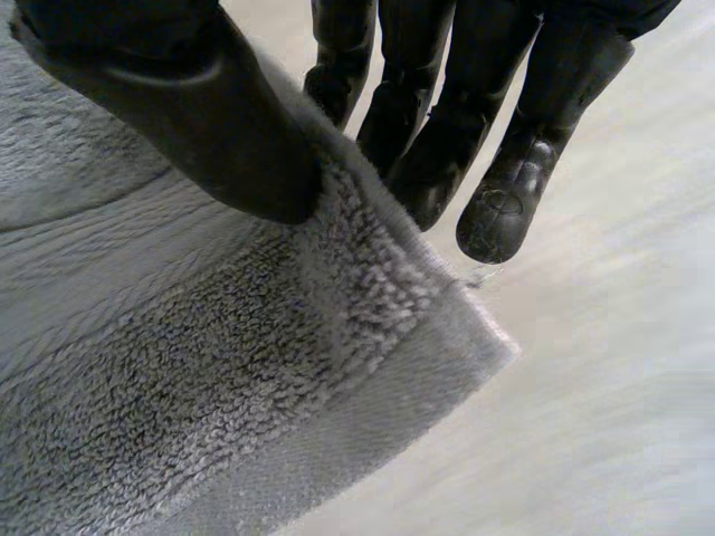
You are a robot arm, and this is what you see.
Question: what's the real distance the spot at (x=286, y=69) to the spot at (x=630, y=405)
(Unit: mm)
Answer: 592 mm

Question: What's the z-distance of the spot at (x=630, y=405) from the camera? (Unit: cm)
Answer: 47.6 cm

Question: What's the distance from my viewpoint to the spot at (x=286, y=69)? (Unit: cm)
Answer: 60.3 cm

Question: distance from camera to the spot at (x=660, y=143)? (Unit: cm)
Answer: 51.6 cm

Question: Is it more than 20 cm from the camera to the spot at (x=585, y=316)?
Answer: yes

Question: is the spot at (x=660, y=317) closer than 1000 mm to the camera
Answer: yes

